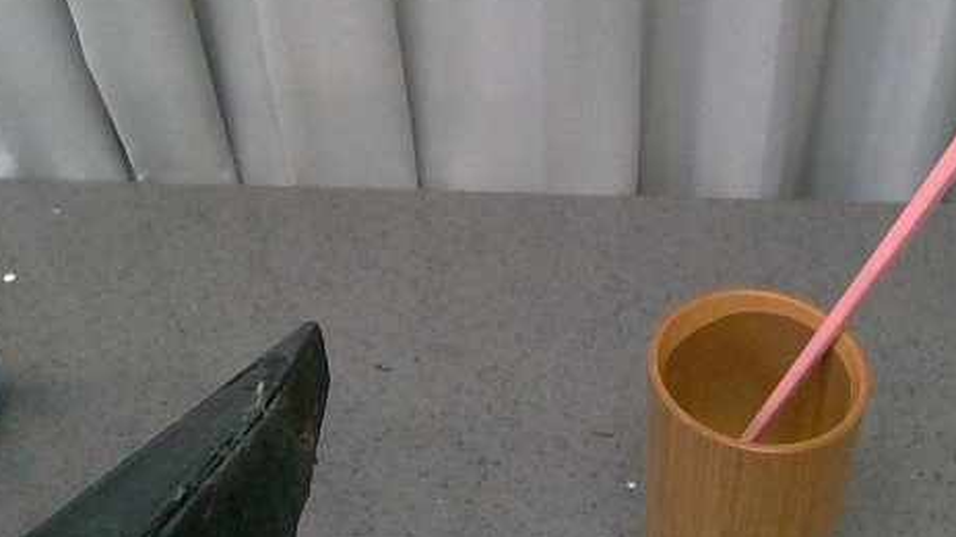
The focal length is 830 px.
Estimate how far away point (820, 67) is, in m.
0.64
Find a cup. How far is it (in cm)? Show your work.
Pixel: (738, 513)
Opposite edges: (647, 464), (847, 471)
Size in the image = √((847 - 647)² + (471 - 464)²) = 200 px
Actual size ≈ 7.4 cm
Depth = focal length × actual size / size in the image = 830 × 7.4 / 200 = 30.7 cm
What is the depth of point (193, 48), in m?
0.59
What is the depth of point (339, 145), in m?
0.62
